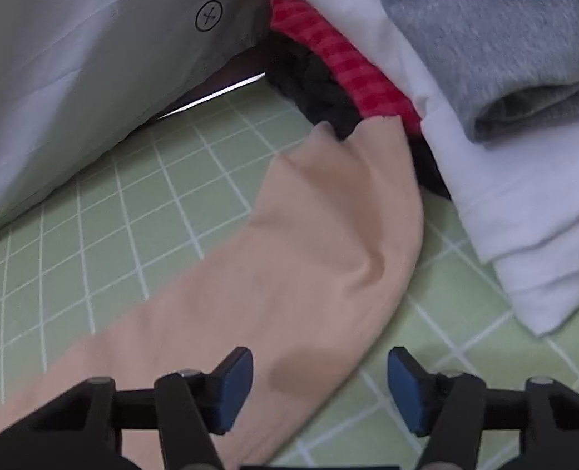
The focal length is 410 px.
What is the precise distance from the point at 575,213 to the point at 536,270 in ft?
0.100

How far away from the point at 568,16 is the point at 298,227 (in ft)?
0.560

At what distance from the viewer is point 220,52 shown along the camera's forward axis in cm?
33.7

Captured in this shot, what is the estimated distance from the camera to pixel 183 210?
0.884ft

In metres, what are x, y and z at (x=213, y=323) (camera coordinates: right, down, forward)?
(-0.039, 0.044, 0.202)

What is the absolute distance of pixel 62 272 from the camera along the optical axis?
0.256 metres

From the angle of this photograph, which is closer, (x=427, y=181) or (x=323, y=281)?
(x=323, y=281)

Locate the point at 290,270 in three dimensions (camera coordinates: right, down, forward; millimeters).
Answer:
(0, 18, 215)

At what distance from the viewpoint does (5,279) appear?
0.878ft

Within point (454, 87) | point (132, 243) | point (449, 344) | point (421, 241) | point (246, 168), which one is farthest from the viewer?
point (246, 168)

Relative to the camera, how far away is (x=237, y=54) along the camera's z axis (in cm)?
35.4

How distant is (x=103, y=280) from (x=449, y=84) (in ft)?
0.724

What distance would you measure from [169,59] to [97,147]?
0.094 metres

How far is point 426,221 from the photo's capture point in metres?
0.220

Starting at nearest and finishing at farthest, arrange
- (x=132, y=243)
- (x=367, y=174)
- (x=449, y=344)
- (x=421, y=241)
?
(x=449, y=344) → (x=421, y=241) → (x=367, y=174) → (x=132, y=243)

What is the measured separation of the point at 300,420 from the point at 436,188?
150mm

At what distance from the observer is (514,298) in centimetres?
16.2

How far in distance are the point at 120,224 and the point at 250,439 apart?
7.17 inches

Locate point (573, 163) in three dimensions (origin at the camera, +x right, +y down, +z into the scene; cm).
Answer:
(12.3, -3.3, 14.9)

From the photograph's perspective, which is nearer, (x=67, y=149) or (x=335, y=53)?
(x=335, y=53)

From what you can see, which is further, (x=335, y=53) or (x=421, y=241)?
(x=335, y=53)

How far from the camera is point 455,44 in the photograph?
14.1cm

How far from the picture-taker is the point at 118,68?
27.3 centimetres
